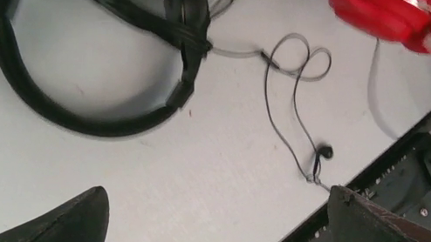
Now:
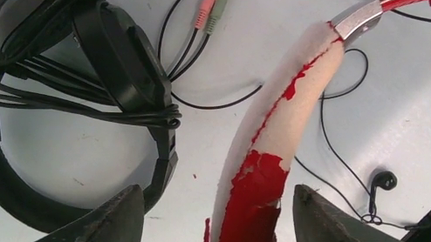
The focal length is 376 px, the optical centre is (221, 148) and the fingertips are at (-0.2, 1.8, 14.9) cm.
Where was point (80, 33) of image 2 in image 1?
out of view
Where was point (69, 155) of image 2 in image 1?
[77, 61]
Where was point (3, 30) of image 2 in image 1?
out of view
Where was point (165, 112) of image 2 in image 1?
[204, 39]
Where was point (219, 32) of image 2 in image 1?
[238, 2]
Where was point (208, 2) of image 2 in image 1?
out of view
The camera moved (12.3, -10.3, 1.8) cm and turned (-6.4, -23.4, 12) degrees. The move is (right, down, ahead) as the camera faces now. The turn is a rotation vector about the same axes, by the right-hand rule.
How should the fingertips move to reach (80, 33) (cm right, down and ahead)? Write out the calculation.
Match in image 1: out of view, so can't triangulate
Estimated depth ≈ 22.7 cm
Right of the camera = (x − centre x) × depth ÷ focal length = (80 − 221) × 22.7 ÷ 376 = -8.5 cm
Down from the camera = (y − centre y) × depth ÷ focal length = (33 − 148) × 22.7 ÷ 376 = -6.9 cm
Offset = (right, down, depth) − fingertips = (-8.5, -6.9, 22.7) − (-0.2, 1.8, 14.9) = (-8.3, -8.7, 7.8) cm
Between the fingers? no
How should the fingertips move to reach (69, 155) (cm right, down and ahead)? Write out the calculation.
Match in image 1: (77, 61)
Lens distortion: small
Without the rotation = (77, 61) rotated by (6.4, 23.4, -12) degrees = (216, 39)
Shift in x = 216 − 69 = 147 px
Pixels from centre = 216 − 221 = -5 px
Depth = (focal length × move right − pixels from centre × move ahead) ÷ shift = (376 × 12.3 − (-5) × 1.8) ÷ 147 = (4624.8 − (-9)) ÷ 147 = 4633.8 ÷ 147 = 31.5 cm
Right of the camera = (x − centre x) × depth ÷ focal length = (69 − 221) × 31.5 ÷ 376 = -12.7 cm
Down from the camera = (y − centre y) × depth ÷ focal length = (155 − 148) × 31.5 ÷ 376 = 0.6 cm
Offset = (right, down, depth) − fingertips = (-12.7, 0.6, 31.5) − (-0.2, 1.8, 14.9) = (-12.5, -1.2, 16.6) cm
Between the fingers? no
